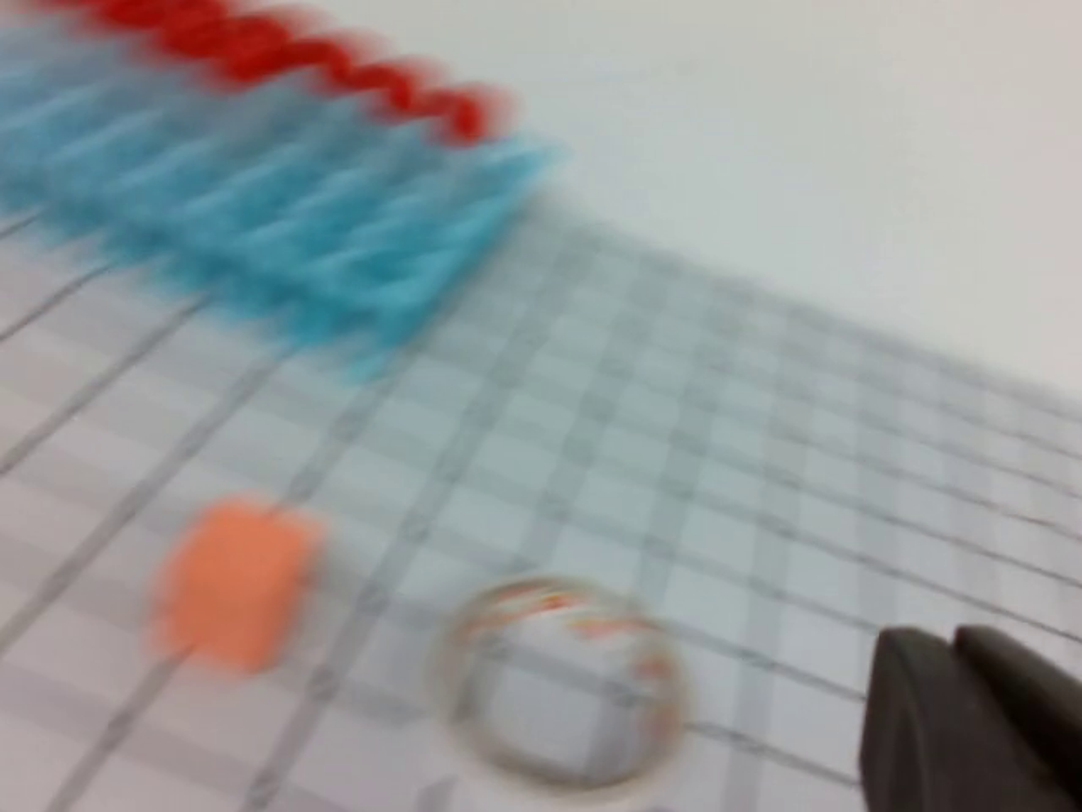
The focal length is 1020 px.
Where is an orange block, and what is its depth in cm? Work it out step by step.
Location: (234, 579)
Edges: (209, 656), (259, 505)
Apparent span = √((259 - 209)² + (656 - 505)²) = 159 px
True span ≈ 5.2 cm
Depth = focal length · true span / apparent span = 1020 · 5.2 / 159 = 33.4 cm
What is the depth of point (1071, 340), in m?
0.65
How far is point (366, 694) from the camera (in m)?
0.35
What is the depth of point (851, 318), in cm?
66.3
